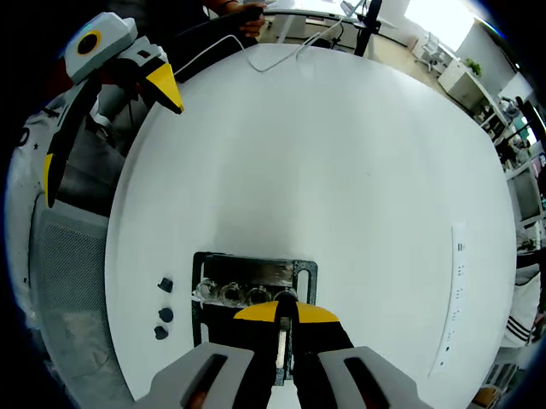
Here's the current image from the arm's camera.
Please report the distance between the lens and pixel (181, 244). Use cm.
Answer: 19.0
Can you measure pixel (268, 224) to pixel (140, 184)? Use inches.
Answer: 8.0
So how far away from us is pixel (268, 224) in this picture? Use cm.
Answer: 20.0
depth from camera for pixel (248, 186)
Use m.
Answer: 0.209
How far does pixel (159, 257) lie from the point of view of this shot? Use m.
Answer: 0.185
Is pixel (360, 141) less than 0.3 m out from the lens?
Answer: yes
